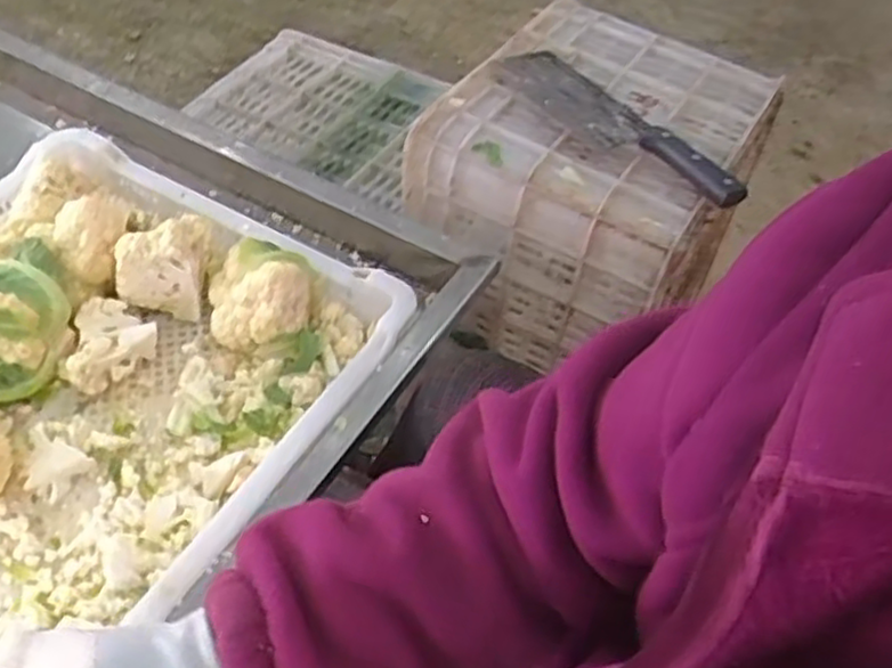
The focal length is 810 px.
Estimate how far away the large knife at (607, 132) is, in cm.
78.1
